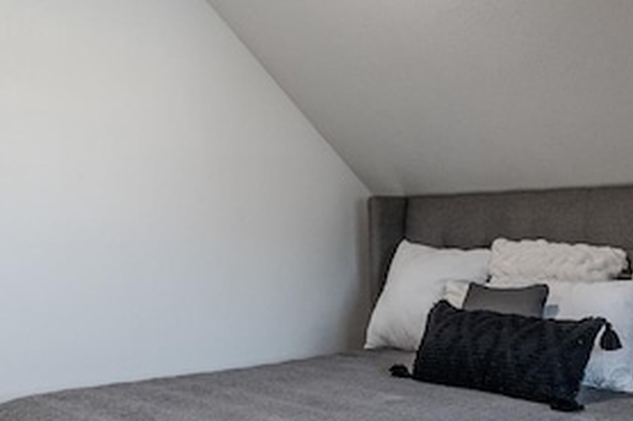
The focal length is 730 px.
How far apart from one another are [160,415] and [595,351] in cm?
126

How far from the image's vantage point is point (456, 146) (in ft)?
10.3

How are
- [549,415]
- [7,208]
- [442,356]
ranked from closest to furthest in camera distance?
[549,415] → [442,356] → [7,208]

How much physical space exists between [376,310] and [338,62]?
1.06 meters

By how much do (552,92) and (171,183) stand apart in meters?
1.56

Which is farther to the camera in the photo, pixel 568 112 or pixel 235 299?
pixel 235 299

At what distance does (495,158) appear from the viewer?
3070mm

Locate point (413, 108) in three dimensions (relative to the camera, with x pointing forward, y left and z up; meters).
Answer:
(3.10, -0.42, 0.43)

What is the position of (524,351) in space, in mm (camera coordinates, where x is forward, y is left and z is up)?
(2074, -618, -418)

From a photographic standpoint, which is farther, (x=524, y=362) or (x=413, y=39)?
(x=413, y=39)

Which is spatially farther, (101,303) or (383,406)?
(101,303)

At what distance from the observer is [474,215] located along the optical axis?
10.6ft

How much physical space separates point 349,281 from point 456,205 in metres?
0.71

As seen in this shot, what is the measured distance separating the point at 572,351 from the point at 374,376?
73 centimetres

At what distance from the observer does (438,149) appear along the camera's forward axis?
3220 millimetres

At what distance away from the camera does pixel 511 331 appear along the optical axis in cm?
216

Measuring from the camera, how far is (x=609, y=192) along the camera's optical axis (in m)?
2.78

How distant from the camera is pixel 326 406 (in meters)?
2.03

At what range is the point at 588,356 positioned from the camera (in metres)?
1.99

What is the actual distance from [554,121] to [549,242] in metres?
0.49

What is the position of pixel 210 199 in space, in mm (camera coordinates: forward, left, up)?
(3221, 437, 41)

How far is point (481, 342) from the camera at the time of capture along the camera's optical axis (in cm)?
220

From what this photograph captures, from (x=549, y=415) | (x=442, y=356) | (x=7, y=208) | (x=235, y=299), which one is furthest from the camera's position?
(x=235, y=299)
